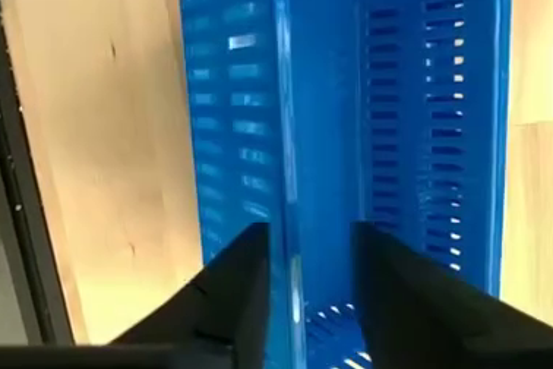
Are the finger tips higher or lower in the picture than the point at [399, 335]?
higher
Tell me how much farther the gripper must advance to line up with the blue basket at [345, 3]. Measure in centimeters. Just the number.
12.3
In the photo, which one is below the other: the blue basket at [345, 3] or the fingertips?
the fingertips
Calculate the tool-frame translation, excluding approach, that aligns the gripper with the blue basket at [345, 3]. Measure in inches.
right: 0.8 / up: 2.0
